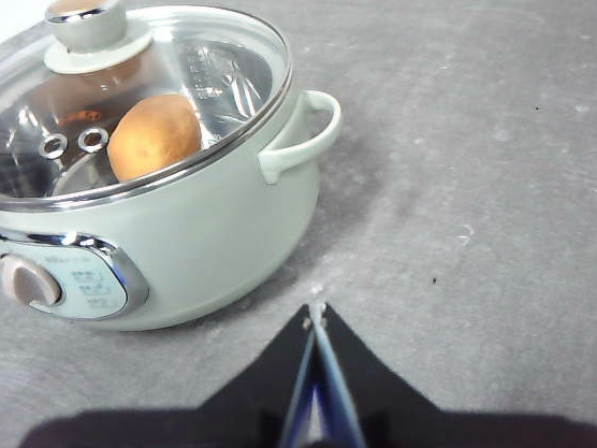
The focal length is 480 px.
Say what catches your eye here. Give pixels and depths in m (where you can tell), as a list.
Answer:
- glass lid (125, 102)
- pot (168, 236): 0.279 m

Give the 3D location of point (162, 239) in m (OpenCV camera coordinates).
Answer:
(-0.077, 0.009, 0.278)

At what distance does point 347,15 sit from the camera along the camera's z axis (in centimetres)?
68.7

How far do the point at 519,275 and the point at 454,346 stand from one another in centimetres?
7.6

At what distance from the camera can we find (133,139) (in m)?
0.352

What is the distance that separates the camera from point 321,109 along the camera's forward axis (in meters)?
0.321

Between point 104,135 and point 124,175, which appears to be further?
point 104,135

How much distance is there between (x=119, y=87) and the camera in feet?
1.167

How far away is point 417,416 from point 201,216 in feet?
0.769

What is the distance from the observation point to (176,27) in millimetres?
396

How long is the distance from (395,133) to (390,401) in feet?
1.390

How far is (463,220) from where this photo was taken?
38.5 centimetres

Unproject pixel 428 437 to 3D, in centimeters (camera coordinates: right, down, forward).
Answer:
(1.5, 2.4, 5.4)

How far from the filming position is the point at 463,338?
314 millimetres

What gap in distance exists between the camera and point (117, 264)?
276 mm

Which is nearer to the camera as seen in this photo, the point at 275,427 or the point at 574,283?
the point at 275,427

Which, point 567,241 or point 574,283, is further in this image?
point 567,241

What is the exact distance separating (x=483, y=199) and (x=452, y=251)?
0.064 metres
